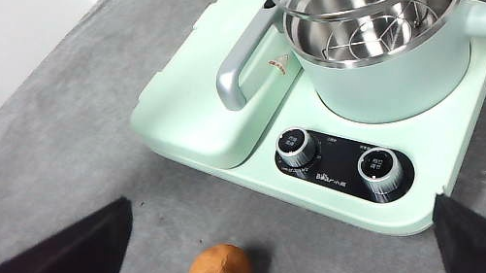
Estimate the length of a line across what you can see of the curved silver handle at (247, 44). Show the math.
True span ≈ 12.0 cm
Edge pixels: (225, 105), (265, 0)
Span in the image = √((265 − 225)² + (105 − 0)²) = 112 px
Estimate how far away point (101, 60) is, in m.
0.794
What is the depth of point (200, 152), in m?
0.433
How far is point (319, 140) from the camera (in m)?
0.414
